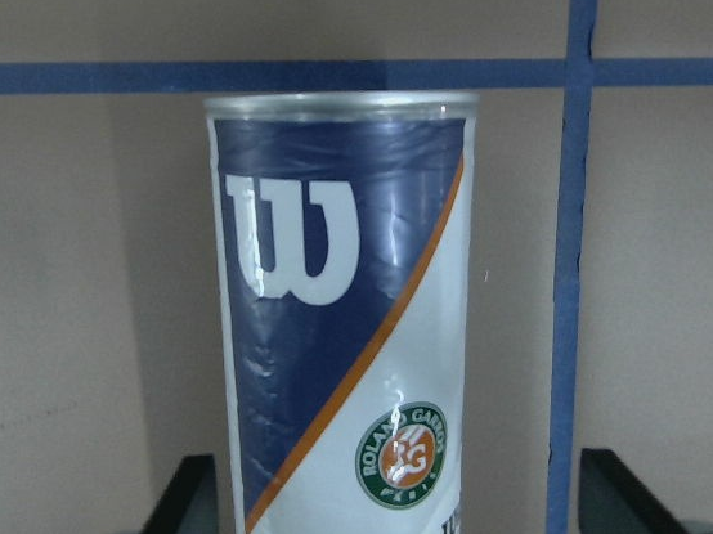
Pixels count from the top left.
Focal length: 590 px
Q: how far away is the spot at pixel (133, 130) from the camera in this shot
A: 0.197 m
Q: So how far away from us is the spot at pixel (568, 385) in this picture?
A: 0.238 m
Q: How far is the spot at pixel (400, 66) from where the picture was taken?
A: 0.201 m
